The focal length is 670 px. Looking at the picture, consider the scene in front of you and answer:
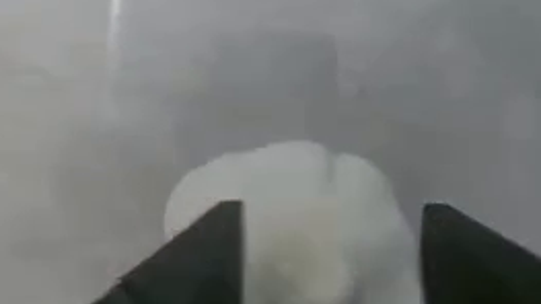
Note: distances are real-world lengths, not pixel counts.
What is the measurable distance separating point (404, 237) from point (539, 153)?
3.7 cm

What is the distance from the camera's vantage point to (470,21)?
0.15 meters

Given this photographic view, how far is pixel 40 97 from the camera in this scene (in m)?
0.15

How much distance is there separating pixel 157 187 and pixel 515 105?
8.3 centimetres

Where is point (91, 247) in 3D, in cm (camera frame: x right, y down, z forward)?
(-4.1, 2.2, 15.4)

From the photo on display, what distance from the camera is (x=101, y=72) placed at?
150 mm

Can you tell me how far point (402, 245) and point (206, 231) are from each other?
6.8 cm

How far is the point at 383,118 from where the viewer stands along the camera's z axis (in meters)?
0.15

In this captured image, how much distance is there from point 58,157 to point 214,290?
87mm

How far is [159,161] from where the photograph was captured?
152mm

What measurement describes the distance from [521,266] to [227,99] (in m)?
0.08

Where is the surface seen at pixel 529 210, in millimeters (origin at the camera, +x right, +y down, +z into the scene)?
(59, 13, 154)

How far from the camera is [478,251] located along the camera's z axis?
0.09 m

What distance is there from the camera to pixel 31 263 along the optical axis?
0.15 meters

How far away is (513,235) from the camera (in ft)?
0.51

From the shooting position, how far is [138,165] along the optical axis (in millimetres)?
152

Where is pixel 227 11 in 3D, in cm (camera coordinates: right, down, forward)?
(-1.0, -3.2, 14.9)

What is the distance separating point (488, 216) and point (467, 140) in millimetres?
18
